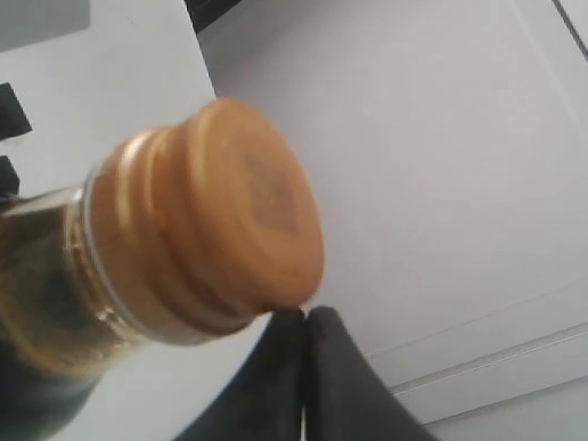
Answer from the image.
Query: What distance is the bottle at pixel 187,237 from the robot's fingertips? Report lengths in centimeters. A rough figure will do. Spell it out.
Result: Four centimetres.
